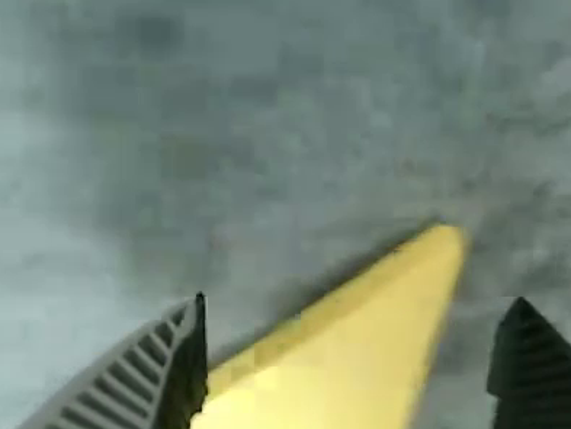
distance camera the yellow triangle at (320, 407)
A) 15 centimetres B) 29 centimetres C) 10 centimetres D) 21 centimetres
A) 15 centimetres
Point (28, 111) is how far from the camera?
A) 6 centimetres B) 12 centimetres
B) 12 centimetres
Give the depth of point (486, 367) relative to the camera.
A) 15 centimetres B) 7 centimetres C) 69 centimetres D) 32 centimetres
A) 15 centimetres
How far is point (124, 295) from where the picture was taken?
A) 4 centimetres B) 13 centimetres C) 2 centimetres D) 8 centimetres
B) 13 centimetres
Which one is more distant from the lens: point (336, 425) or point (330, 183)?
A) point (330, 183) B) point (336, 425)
B) point (336, 425)
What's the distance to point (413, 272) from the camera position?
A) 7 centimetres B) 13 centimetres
B) 13 centimetres
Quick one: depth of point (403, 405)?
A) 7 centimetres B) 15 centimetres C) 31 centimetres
B) 15 centimetres
